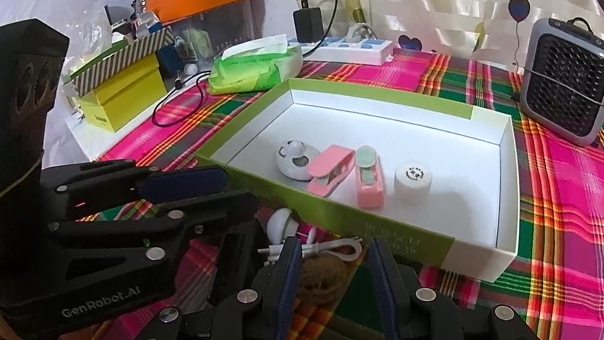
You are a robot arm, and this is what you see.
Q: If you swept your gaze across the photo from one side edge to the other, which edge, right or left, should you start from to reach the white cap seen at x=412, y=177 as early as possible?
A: right
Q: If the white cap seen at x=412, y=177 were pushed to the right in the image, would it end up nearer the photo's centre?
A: no
